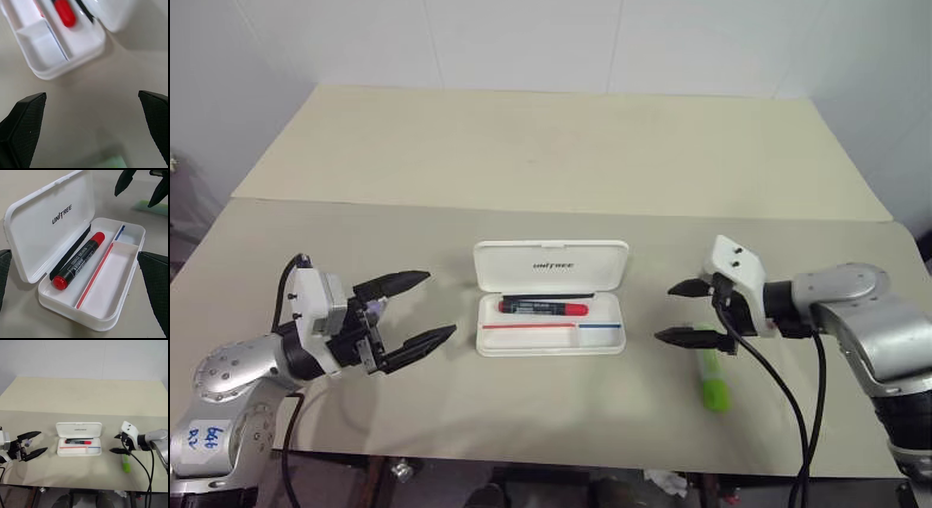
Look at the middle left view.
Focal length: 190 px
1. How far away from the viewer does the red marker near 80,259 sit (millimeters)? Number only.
231
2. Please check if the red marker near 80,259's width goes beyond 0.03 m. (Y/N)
N.
